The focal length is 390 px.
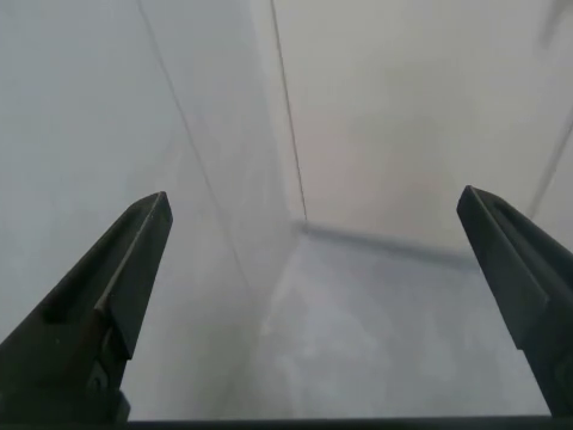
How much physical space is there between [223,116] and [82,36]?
22.7 centimetres

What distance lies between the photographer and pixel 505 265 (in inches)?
3.98

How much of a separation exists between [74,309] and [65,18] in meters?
0.307

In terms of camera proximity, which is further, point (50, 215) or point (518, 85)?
point (518, 85)

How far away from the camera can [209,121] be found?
1.630ft

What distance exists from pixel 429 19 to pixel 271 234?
436mm

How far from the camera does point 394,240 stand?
770 millimetres

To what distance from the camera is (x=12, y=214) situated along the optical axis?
0.943ft

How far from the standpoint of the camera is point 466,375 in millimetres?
683

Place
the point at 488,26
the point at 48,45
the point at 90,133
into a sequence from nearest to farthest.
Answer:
the point at 48,45, the point at 90,133, the point at 488,26

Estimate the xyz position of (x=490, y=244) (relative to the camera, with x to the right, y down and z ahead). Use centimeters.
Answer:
(5.8, 0.8, 10.9)

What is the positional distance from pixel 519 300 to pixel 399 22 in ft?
1.573

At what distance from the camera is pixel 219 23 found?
0.479 metres

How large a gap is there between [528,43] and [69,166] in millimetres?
510

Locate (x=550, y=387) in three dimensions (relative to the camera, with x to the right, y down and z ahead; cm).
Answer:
(5.8, 3.8, 8.3)

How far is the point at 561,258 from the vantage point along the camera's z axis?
0.301ft

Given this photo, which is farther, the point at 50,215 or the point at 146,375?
the point at 146,375

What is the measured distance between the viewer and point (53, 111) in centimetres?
30.3

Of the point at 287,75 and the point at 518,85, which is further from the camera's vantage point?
the point at 287,75

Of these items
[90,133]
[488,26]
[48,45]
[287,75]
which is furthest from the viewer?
[287,75]

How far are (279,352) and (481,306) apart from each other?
413 millimetres

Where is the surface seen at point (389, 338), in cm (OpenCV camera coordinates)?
(19.8, 23.9, 74.5)

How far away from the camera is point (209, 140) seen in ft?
1.655
